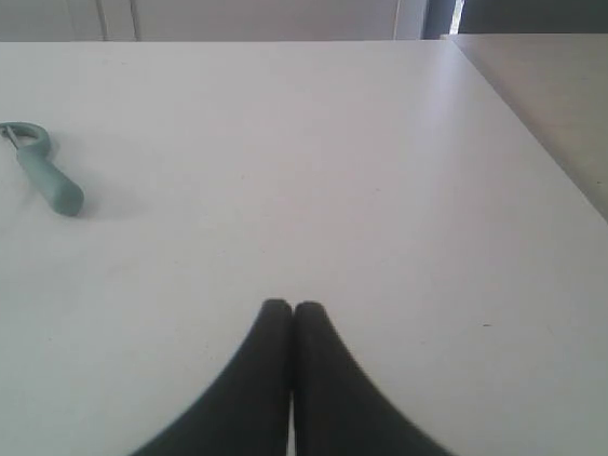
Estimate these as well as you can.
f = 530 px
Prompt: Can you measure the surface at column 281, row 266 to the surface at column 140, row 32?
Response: 64.0 centimeters

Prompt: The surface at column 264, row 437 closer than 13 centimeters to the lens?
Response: yes

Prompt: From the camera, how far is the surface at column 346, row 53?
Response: 66.7 centimeters

